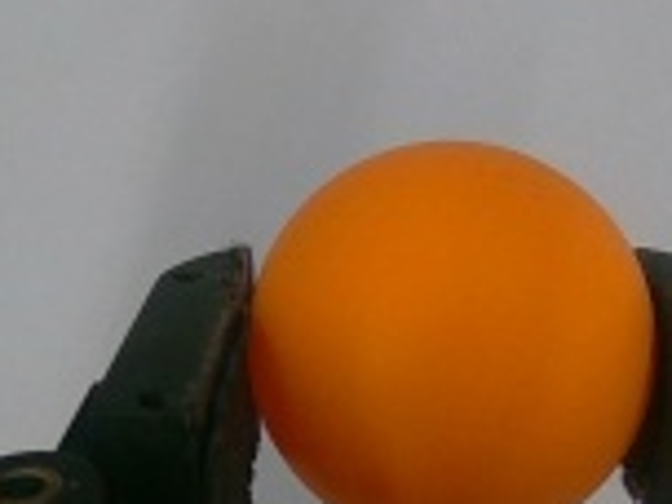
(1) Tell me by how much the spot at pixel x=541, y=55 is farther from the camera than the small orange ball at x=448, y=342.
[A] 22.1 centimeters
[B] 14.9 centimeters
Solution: A
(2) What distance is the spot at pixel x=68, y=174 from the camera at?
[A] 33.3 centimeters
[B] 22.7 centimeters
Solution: A
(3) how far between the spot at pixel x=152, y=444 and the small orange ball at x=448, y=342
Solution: 2.3 centimeters.
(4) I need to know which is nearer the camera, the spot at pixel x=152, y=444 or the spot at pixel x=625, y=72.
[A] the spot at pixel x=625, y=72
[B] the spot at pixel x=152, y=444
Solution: B
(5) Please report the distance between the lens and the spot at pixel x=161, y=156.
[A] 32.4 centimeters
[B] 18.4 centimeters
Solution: A
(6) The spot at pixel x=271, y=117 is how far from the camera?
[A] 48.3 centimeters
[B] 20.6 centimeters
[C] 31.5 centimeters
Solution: C
